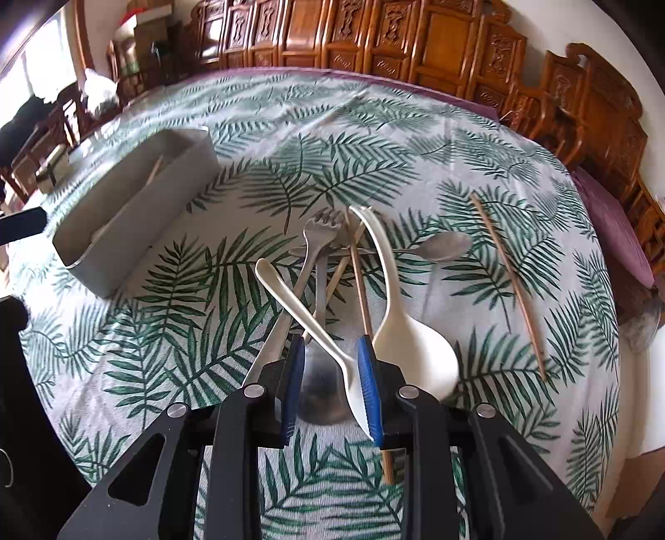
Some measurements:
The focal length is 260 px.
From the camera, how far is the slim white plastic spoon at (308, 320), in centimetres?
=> 16
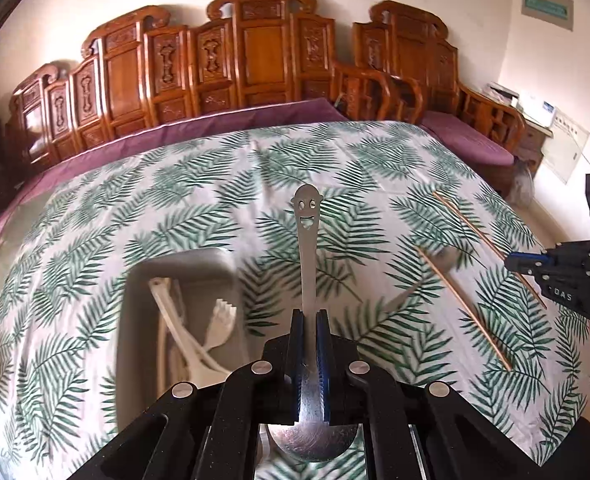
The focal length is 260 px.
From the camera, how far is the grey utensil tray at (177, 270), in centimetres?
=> 26
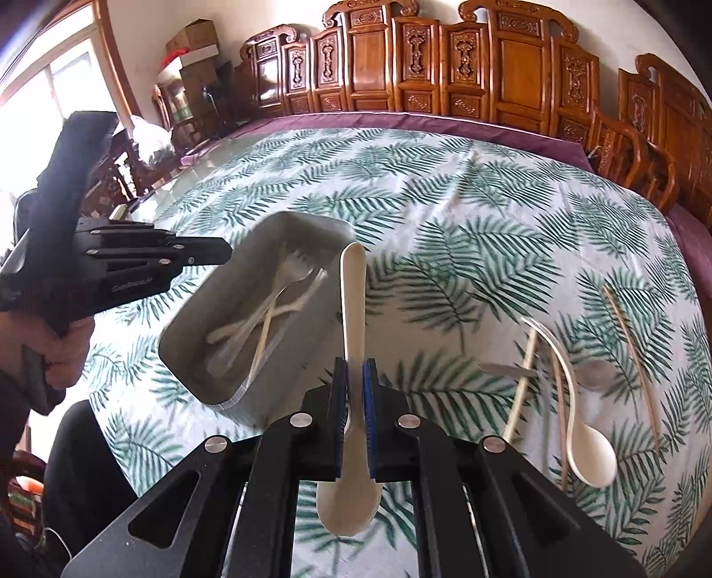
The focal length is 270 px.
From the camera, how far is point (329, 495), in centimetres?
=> 10
